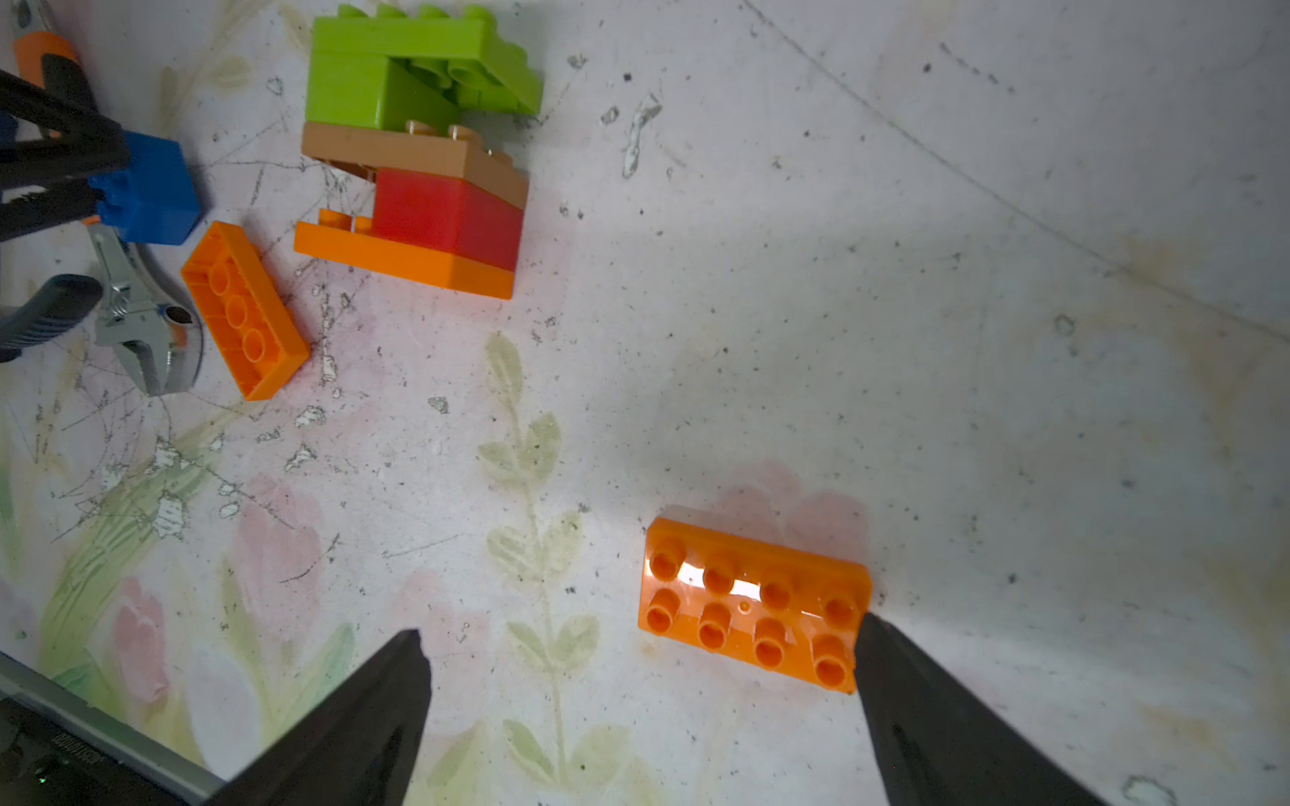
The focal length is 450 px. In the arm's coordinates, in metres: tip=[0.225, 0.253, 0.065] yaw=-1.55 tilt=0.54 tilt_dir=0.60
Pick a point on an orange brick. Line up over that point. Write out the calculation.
Orange brick: at (772, 606)
Spot straight below the gripper: (684, 574)
Gap right in the picture ≈ 0.026 m
Gap up in the picture ≈ -0.005 m
Picture right, in the arm's axes = (cos(yaw), sin(yaw)) = (cos(-1.55), sin(-1.55)) = (0.021, -1.000)
Picture up, in the arm's axes = (-sin(yaw), cos(yaw)) = (1.000, 0.021)
Move = gap right × picture right + gap up × picture up = 0.026 × (0.021, -1.000) + (-0.005) × (1.000, 0.021) = (-0.004, -0.026) m
New position = tip + move = (0.225, 0.253) + (-0.004, -0.026) = (0.221, 0.227) m
Distance to move = √((-0.004)² + (-0.026)²) = 0.026 m
Lined up before moving (within 0.02 m)? 0.026 ≥ 0.02, so no
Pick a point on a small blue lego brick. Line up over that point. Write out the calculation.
Small blue lego brick: at (150, 208)
Spot straight below the gripper: (684, 574)
Gap right in the picture ≈ -0.229 m
Gap up in the picture ≈ 0.121 m
Picture right, in the arm's axes = (cos(yaw), sin(yaw)) = (cos(-1.55), sin(-1.55)) = (0.021, -1.000)
Picture up, in the arm's axes = (-sin(yaw), cos(yaw)) = (1.000, 0.021)
Move = gap right × picture right + gap up × picture up = -0.229 × (0.021, -1.000) + 0.121 × (1.000, 0.021) = (0.116, 0.232) m
New position = tip + move = (0.225, 0.253) + (0.116, 0.232) = (0.341, 0.485) m
Distance to move = √(0.116² + 0.232²) = 0.259 m
Lined up before moving (within 0.02 m)? 0.259 ≥ 0.02, so no
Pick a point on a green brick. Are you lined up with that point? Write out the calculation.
Green brick: at (365, 91)
Spot straight below the gripper: (684, 574)
Gap right in the picture ≈ -0.091 m
Gap up in the picture ≈ 0.133 m
Picture right, in the arm's axes = (cos(yaw), sin(yaw)) = (cos(-1.55), sin(-1.55)) = (0.021, -1.000)
Picture up, in the arm's axes = (-sin(yaw), cos(yaw)) = (1.000, 0.021)
Move = gap right × picture right + gap up × picture up = -0.091 × (0.021, -1.000) + 0.133 × (1.000, 0.021) = (0.131, 0.094) m
New position = tip + move = (0.225, 0.253) + (0.131, 0.094) = (0.356, 0.347) m
Distance to move = √(0.131² + 0.094²) = 0.161 m
Lined up (within 0.02 m)? 0.161 ≥ 0.02, so no
